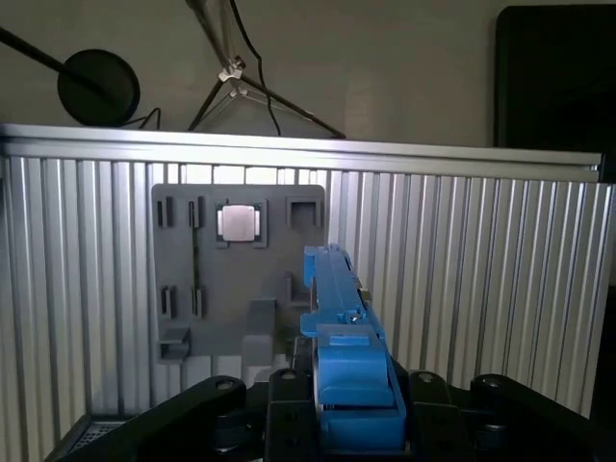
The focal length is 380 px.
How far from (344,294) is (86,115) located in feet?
4.31

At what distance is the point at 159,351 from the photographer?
44.1 centimetres

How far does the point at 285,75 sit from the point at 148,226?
934 millimetres

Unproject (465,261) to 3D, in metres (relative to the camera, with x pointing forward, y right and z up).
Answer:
(0.503, 0.209, -0.033)

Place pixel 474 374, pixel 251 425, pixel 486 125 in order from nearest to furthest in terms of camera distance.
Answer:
pixel 251 425
pixel 474 374
pixel 486 125

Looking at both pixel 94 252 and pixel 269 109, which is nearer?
pixel 94 252

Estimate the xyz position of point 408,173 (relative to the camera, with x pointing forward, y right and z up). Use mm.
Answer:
(482, 128, 79)

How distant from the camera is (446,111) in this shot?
1.29 meters

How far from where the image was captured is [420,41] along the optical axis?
4.120 feet

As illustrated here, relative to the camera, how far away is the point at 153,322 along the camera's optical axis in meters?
0.48

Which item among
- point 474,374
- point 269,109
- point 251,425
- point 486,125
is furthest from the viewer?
point 486,125

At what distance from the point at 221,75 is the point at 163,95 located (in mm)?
420

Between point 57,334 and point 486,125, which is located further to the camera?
point 486,125

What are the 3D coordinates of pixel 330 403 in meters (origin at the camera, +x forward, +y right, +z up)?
(0.104, 0.006, -0.046)

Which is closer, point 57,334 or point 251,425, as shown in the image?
point 251,425

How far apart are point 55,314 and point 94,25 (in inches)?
44.21

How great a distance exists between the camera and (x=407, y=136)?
128.9cm

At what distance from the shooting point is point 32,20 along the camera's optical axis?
1188mm

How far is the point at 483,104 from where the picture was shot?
129.3cm

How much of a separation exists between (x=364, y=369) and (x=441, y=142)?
4.348 ft

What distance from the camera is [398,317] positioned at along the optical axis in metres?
0.50

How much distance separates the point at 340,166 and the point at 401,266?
5.95 inches

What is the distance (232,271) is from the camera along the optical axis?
0.47 metres
